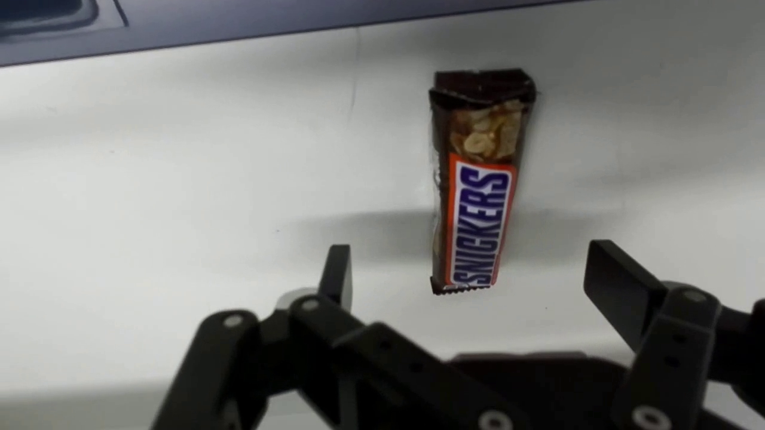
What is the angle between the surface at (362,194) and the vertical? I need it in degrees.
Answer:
90 deg.
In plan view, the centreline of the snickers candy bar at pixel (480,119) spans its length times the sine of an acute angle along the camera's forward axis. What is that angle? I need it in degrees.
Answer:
86 deg.
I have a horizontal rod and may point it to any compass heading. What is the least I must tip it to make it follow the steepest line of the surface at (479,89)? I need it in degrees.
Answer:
75 deg.
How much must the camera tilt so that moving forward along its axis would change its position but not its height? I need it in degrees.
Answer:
44 deg.
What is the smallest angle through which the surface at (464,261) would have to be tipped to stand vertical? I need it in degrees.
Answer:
89 deg.
